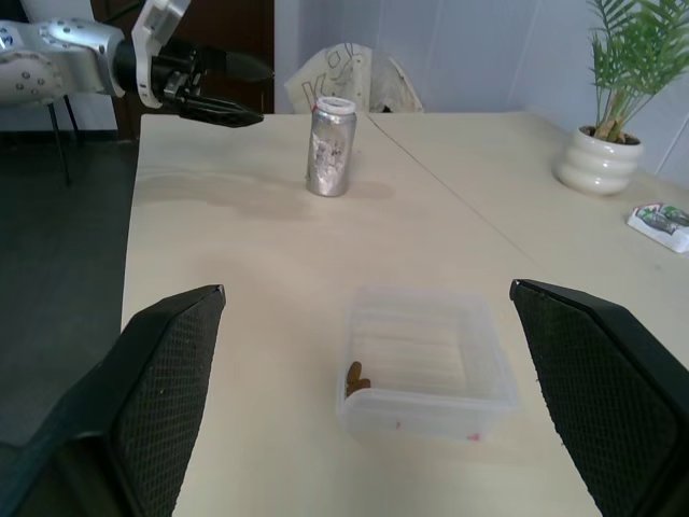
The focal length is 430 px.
Find the depth of the spot at (126, 303). Answer in cm. Digits only. Answer: 34.5
If you measured from the camera, how much farther would the spot at (475, 371) be than the spot at (185, 307), in cm? Digits only. Answer: 23.4
Check: the spot at (573, 298) nearer than 10 cm to camera? Return a boolean. Answer: True
checking depth order, the spot at (561, 371) or the spot at (369, 73) nearer the camera? Answer: spot at (561, 371)
How long would a straight line from the spot at (640, 64) to the spot at (126, 303) be, in cm? Digits only. Answer: 66.0
the depth at the spot at (640, 64), in cm? Digits only. Answer: 54.8
I need the actual distance from the spot at (185, 307) to the spot at (475, 371), not the on-screen one. Answer in cm. Digits only. Answer: 27.8
